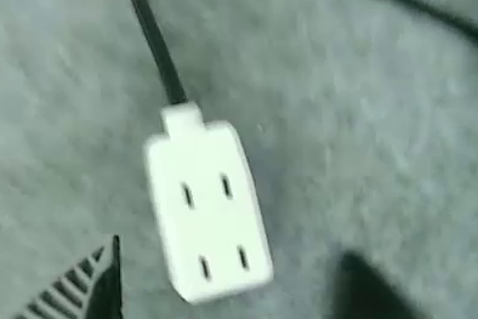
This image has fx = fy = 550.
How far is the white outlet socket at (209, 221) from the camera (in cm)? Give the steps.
Physical span ≈ 5.4 cm
Edge pixels: (182, 105), (227, 295)
Span in the image = √((227 - 182)² + (295 - 105)²) = 195 px
Depth = focal length · physical span / span in the image = 550 · 5.4 / 195 = 15.2 cm
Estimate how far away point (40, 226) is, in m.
0.164
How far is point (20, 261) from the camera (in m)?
0.163
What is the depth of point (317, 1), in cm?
17.3
